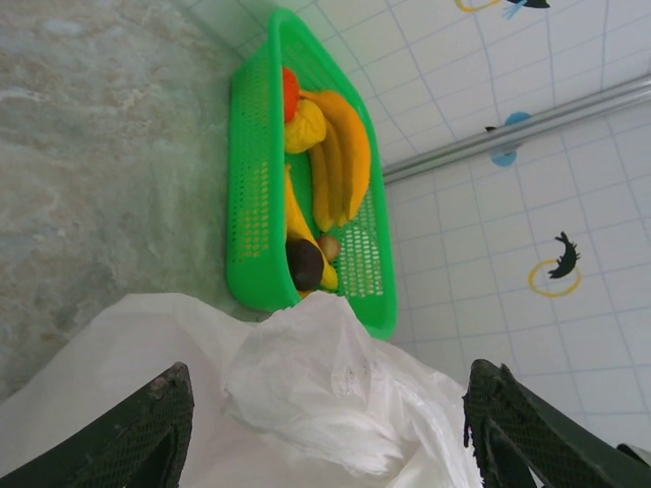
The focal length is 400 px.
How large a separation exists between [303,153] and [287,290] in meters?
0.322

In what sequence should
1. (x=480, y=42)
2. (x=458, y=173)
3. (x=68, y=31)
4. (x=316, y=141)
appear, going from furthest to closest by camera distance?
(x=458, y=173), (x=480, y=42), (x=316, y=141), (x=68, y=31)

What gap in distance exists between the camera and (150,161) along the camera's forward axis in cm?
36.1

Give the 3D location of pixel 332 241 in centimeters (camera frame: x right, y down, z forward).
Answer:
(1.1, -0.6, 55.2)

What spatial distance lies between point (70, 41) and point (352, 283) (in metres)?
0.408

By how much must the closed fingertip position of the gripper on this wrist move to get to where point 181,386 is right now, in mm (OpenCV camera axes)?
(-33, -2, -7)

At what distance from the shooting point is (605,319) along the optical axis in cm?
64.0

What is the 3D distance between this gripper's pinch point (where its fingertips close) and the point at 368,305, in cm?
44.9

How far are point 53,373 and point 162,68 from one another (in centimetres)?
30.3

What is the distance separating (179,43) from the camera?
1.424 feet

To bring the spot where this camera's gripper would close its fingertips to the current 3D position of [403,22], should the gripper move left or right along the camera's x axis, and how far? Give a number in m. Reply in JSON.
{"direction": "right", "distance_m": 0.107}

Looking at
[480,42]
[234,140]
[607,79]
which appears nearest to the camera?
[234,140]

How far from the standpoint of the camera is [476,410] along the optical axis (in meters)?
0.089

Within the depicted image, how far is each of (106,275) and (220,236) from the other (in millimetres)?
134

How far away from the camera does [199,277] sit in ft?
1.244

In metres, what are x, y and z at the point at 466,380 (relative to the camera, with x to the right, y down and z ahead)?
(0.258, 0.244, 0.720)

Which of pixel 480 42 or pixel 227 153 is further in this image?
pixel 480 42

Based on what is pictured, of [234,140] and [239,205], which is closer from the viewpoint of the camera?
[239,205]

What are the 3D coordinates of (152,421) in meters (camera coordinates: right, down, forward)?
(-0.032, 0.033, 0.074)

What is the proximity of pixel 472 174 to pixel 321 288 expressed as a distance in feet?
1.534

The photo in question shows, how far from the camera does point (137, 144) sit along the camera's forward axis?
353 mm

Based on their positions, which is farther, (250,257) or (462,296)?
(462,296)

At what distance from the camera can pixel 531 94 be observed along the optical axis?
69.2 cm

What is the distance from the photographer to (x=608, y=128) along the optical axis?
70.5 cm

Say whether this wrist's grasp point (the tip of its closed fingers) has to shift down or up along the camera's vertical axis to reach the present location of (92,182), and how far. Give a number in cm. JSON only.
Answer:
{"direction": "up", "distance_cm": 8.2}

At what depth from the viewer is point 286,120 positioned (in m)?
0.501

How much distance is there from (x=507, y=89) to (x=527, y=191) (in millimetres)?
194
